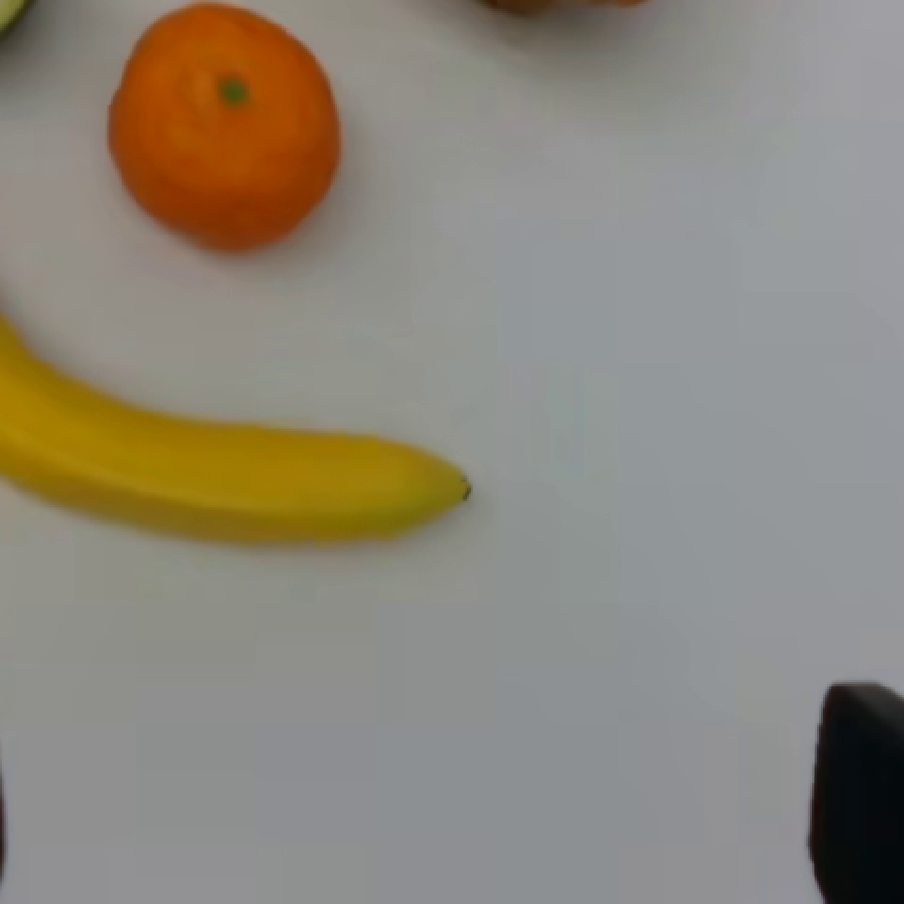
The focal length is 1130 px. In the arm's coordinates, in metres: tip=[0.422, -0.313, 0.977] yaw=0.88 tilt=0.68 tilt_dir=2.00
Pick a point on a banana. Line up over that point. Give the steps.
Banana: pixel (142, 443)
Going straight down, the gripper lands at: (124, 723)
Gap right in the image ≈ -0.003 m
Gap up in the image ≈ 0.079 m
Image right, in the arm's axes = (cos(yaw), sin(yaw)) = (cos(0.88), sin(0.88)) = (0.637, 0.771)
Image up, in the arm's axes = (-sin(yaw), cos(yaw)) = (-0.771, 0.637)
Move = gap right × image right + gap up × image up = -0.003 × (0.637, 0.771) + 0.079 × (-0.771, 0.637) = (-0.063, 0.048) m
Target = tip + move = (0.422, -0.313) + (-0.063, 0.048) = (0.359, -0.265) m
Distance to move = √((-0.063)² + 0.048²) = 0.079 m
Lined up already (within 0.02 m)? 0.079 ≥ 0.02, so no
